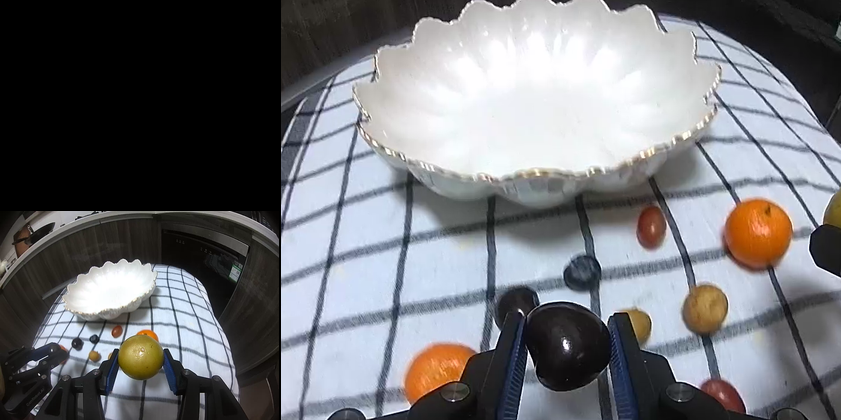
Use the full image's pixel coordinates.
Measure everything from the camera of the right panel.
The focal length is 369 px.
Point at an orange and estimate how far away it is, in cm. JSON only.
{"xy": [433, 369], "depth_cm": 15.2}
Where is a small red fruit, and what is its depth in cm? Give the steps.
Pixel: (651, 226)
Edges: (651, 204), (651, 250)
Size in pixels = 250 - 204 = 46 px
Actual size: about 3.0 cm
Distance = focal length * actual size / size in pixels = 369 * 3.0 / 46 = 24.1 cm
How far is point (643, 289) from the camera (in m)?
0.214
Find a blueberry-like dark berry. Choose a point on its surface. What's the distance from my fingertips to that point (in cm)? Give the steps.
Where the fingertips would meet: at (564, 326), depth: about 13.1 cm
Blueberry-like dark berry: at (581, 270), depth: about 21.0 cm
Forward = object depth - fingertip depth = 21.0 - 13.1 = 7.9 cm
Right of the fingertips: about 1.0 cm
Down from the fingertips: about -1.2 cm
Straight-line distance = sqrt(forward^2 + right^2 + down^2) = sqrt(7.9^2 + 1.0^2 + (-1.2)^2) = 8.1 cm
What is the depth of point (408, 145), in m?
0.251
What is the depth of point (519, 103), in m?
0.315
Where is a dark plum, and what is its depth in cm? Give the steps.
Pixel: (568, 345)
Edges: (530, 357), (607, 329)
Size in pixels = sqrt((607 - 530)^2 + (357 - 329)^2) = 82 px
Actual size: about 2.5 cm
Distance = focal length * actual size / size in pixels = 369 * 2.5 / 82 = 11.2 cm
